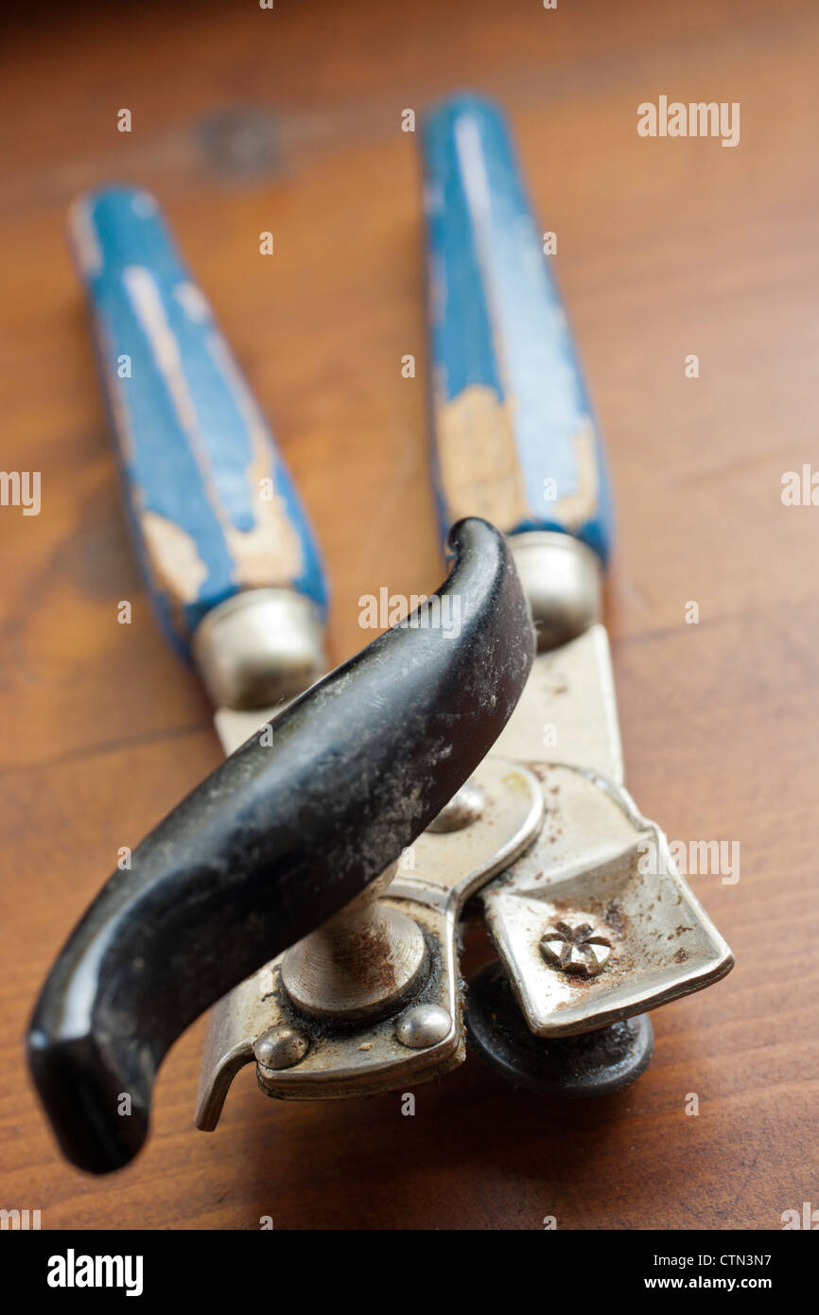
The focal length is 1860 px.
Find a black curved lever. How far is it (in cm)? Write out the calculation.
Position in the image: (276, 846)
Endpoints: (44, 1103), (518, 583)
Apparent size = sqrt((518 - 44)**2 + (1103 - 583)**2) = 704 px
Actual size ~ 7.1 cm
Distance from the camera = focal length * actual size / apparent size = 1860 * 7.1 / 704 = 18.8 cm
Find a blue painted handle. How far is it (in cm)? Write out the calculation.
Position in the image: (502, 344)
Endpoints: (455, 100), (538, 526)
Apparent size = sqrt((538 - 455)**2 + (526 - 100)**2) = 434 px
Actual size ~ 7.0 cm
Distance from the camera = focal length * actual size / apparent size = 1860 * 7.0 / 434 = 30.0 cm
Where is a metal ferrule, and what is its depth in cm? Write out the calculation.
Position in the image: (558, 584)
Endpoints: (542, 530), (575, 638)
Apparent size = sqrt((575 - 542)**2 + (638 - 530)**2) = 113 px
Actual size ~ 1.6 cm
Distance from the camera = focal length * actual size / apparent size = 1860 * 1.6 / 113 = 26.3 cm
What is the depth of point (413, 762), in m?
0.19
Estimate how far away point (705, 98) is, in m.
0.40
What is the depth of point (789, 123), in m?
0.39
